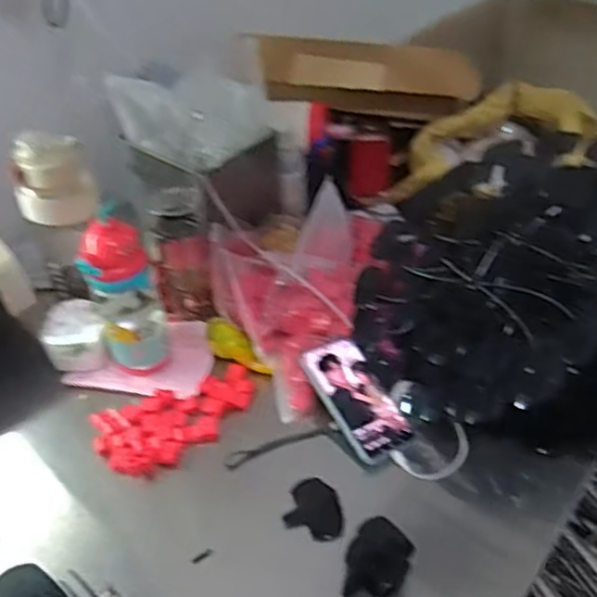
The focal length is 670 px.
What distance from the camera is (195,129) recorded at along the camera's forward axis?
889 mm

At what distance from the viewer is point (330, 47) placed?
1.087m

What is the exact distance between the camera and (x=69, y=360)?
0.882 metres

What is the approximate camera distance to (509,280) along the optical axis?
764 mm

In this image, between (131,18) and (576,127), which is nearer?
(576,127)

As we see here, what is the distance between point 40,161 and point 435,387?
52.9cm

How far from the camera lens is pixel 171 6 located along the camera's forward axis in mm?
1610

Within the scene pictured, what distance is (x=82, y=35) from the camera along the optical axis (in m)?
1.073

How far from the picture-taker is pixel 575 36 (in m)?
1.775

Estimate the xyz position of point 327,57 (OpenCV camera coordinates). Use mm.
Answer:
(48, -361, 1095)

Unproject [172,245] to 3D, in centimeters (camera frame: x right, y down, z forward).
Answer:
(-15.7, -6.3, 89.0)

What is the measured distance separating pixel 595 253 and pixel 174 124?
1.799ft

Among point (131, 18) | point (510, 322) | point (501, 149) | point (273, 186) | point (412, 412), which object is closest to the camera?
point (510, 322)

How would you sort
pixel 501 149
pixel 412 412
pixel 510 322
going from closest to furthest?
pixel 510 322, pixel 412 412, pixel 501 149

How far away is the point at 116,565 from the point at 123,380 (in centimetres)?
90.6

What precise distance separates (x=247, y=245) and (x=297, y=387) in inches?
7.95

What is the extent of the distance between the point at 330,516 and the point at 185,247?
39.2cm

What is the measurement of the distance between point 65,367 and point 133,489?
0.791m

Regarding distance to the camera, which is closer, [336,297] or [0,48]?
[336,297]

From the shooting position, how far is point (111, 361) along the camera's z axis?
2.925ft

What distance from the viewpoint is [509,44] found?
1865 millimetres

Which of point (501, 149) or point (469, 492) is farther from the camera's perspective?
point (501, 149)

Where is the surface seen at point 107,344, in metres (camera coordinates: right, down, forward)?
(-0.238, 0.061, 0.872)
